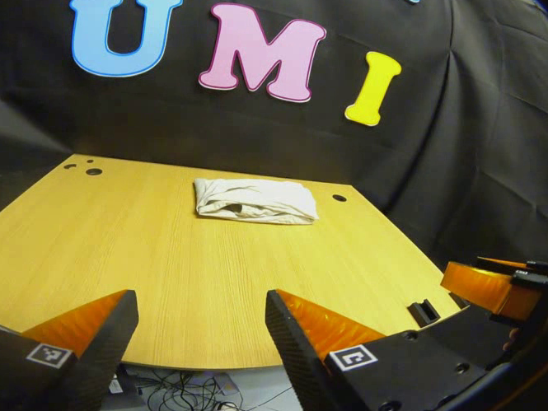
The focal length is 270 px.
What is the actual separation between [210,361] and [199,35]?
0.821 m

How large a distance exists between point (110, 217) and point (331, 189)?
77.7cm

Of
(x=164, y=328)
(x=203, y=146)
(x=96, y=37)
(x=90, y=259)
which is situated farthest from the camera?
(x=203, y=146)

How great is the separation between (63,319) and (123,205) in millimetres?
562

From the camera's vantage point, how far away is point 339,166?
99.1cm

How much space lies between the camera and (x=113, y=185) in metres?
0.643

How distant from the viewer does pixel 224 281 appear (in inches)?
18.17

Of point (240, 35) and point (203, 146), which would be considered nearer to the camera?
point (240, 35)

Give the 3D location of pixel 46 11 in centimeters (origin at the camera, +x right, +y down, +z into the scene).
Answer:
(-60.6, -63.2, 32.8)

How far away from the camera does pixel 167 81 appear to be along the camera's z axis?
2.048 ft

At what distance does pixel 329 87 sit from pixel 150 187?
2.154ft

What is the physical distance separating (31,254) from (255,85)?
0.751m

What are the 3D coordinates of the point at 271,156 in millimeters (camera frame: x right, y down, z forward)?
(-5, -187, 892)

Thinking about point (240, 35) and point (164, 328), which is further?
point (240, 35)

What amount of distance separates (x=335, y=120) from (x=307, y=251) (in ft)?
1.679

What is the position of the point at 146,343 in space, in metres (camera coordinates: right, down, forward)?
(-0.162, 0.232, 0.298)

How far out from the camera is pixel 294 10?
55.6 centimetres

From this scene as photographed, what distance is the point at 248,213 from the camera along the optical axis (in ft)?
2.175

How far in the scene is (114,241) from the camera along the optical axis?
1.502 ft

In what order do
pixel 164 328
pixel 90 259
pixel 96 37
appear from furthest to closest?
pixel 96 37 → pixel 90 259 → pixel 164 328

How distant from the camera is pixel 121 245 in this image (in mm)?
458

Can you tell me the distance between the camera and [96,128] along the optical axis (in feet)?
2.207

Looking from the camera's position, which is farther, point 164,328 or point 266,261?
point 266,261
